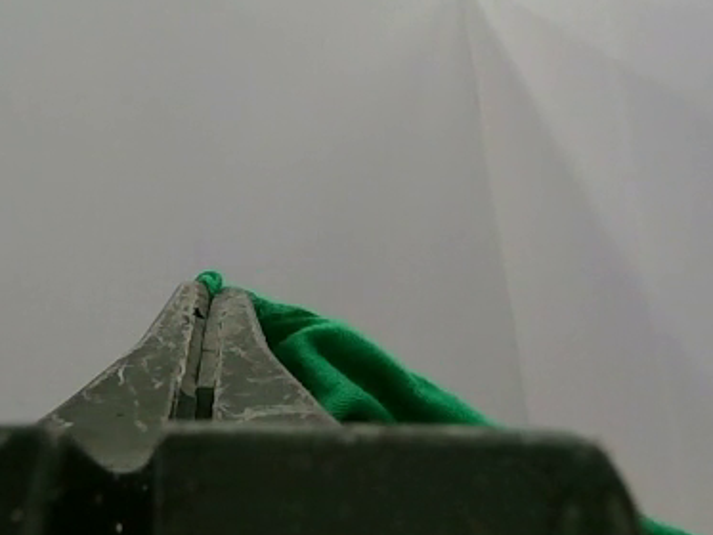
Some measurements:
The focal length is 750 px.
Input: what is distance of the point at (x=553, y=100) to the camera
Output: Approximately 108.8cm.
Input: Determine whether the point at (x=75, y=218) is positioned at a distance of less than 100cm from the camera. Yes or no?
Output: Yes
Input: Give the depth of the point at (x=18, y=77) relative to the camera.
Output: Estimated at 81.5cm.
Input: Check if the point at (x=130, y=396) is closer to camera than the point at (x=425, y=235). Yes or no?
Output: Yes
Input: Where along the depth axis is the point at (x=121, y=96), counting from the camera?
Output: About 88.6cm.
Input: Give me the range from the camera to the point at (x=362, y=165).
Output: About 108.5cm.
